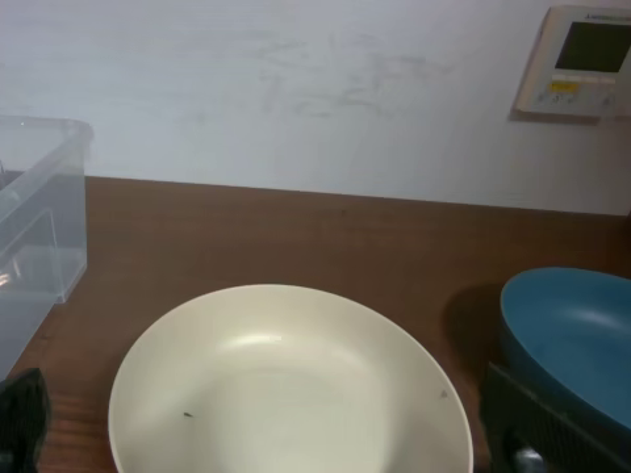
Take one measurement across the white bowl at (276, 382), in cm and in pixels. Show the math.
Real span ≈ 20.0 cm
Edge pixels: (116, 379), (447, 379)
Apparent span = 447 - 116 = 331 px
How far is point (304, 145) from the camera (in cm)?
60.3
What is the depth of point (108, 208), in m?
0.54
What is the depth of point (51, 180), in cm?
31.0
